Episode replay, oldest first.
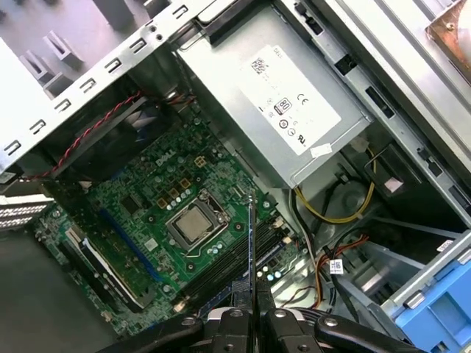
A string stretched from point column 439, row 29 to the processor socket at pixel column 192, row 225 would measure 40.1 cm.
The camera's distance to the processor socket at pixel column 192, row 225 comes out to 34.7 cm.
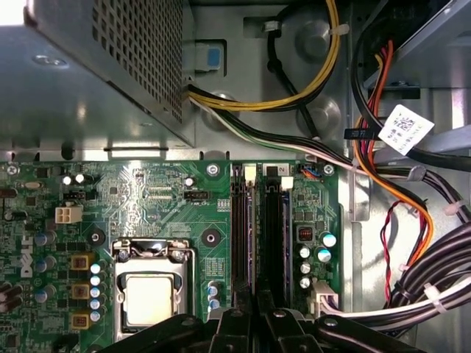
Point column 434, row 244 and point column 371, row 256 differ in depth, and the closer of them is point column 434, row 244.
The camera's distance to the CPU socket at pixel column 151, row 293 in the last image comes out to 17.9 cm.
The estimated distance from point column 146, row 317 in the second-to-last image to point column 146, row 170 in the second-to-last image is 17.7 cm.
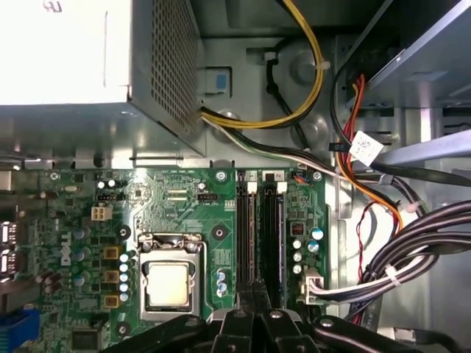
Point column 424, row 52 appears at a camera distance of 13.3 cm.
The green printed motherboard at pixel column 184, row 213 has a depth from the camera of 22.4 cm.
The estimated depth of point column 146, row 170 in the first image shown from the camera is 35.3 cm.
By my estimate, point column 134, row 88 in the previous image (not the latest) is 9.1 cm from the camera.
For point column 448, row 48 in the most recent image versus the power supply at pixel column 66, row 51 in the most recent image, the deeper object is point column 448, row 48 in the most recent image.
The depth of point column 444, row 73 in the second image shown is 16.2 cm.
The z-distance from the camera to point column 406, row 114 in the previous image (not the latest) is 9.8 cm.
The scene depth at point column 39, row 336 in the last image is 22.5 cm.
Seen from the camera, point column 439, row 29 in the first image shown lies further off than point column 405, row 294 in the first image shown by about 16.6 cm.
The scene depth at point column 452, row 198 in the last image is 23.1 cm.
